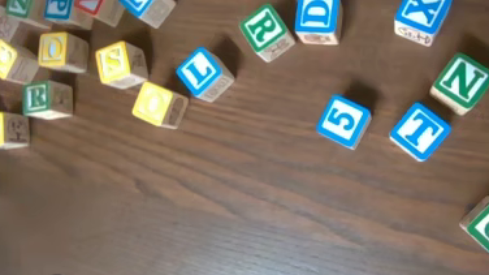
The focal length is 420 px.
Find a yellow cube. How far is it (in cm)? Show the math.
Pixel: (160, 106)
Edge pixels: (137, 97), (183, 116)
Size in pixels = sqrt((183 - 137)^2 + (116 - 97)^2) = 50 px
Physical size: about 4.1 cm
Depth = focal length * physical size / size in pixels = 420 * 4.1 / 50 = 34.4 cm
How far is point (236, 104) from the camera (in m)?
0.360
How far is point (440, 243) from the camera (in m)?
0.308
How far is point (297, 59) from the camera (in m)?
0.348
